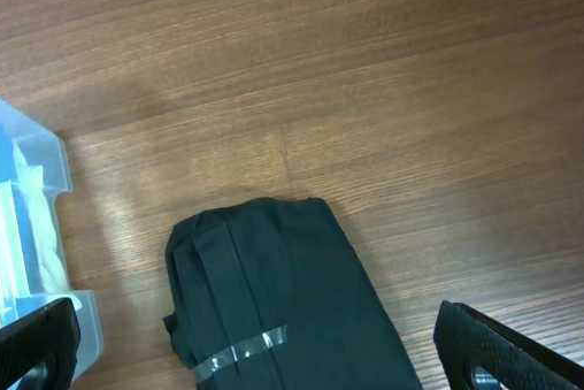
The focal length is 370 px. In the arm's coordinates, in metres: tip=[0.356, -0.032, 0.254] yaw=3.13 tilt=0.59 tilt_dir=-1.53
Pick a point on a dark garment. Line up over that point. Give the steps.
Dark garment: pixel (264, 268)
Where the gripper would land: (276, 265)
Offset right in the image ≈ -0.009 m
Offset up in the image ≈ -0.002 m
Image right, in the arm's axes = (cos(yaw), sin(yaw)) = (cos(3.13), sin(3.13)) = (-1.000, 0.012)
Image up, in the arm's axes = (-sin(yaw), cos(yaw)) = (-0.012, -1.000)
Move = offset right · image right + offset up · image up = -0.009 · (-1.000, 0.012) + (-0.002) · (-0.012, -1.000) = (0.009, 0.002) m
Target = tip + move = (0.356, -0.032) + (0.009, 0.002) = (0.365, -0.030) m
Distance to move = √(0.009² + 0.002²) = 0.009 m
Lined up before the move (within 0.02 m)? 0.009 < 0.02, so yes
